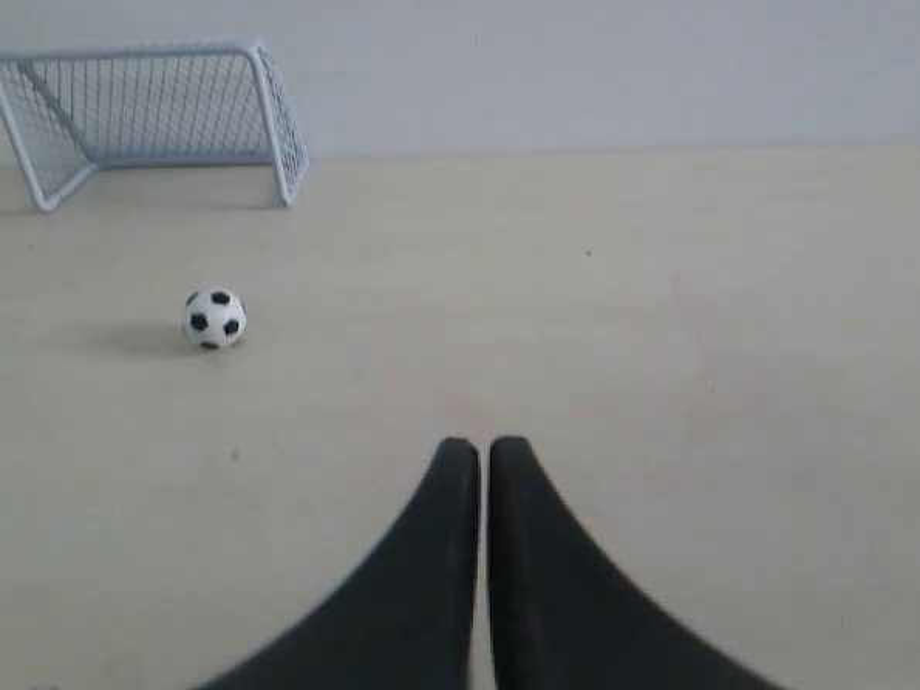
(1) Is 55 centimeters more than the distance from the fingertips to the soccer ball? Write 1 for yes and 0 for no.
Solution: 1
